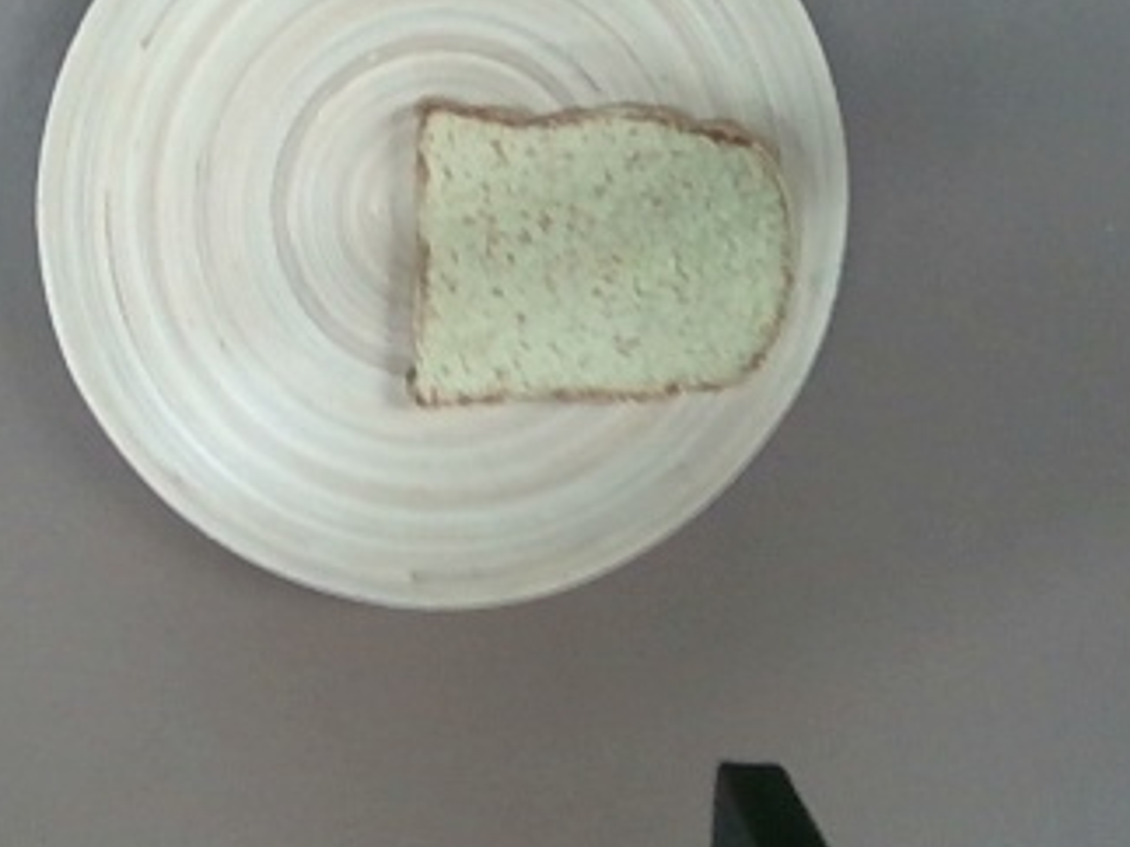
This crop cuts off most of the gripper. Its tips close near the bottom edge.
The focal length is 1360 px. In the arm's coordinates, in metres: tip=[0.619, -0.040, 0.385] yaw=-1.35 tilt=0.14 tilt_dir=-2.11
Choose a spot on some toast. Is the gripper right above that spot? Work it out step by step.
Toast: pixel (599, 253)
Spot straight below the gripper: (273, 314)
Error right in the picture ≈ 0.125 m
Error up in the picture ≈ 0.022 m
Picture right, in the arm's axes = (cos(yaw), sin(yaw)) = (cos(-1.35), sin(-1.35)) = (0.219, -0.976)
Picture up, in the arm's axes = (-sin(yaw), cos(yaw)) = (0.976, 0.219)
Move = error right × picture right + error up × picture up = 0.125 × (0.219, -0.976) + 0.022 × (0.976, 0.219) = (0.049, -0.117) m
Target = tip + move = (0.619, -0.040) + (0.049, -0.117) = (0.668, -0.157) m
Length of the move = √(0.049² + (-0.117)²) = 0.127 m
Lined up (within 0.02 m)? 0.127 ≥ 0.02, so no
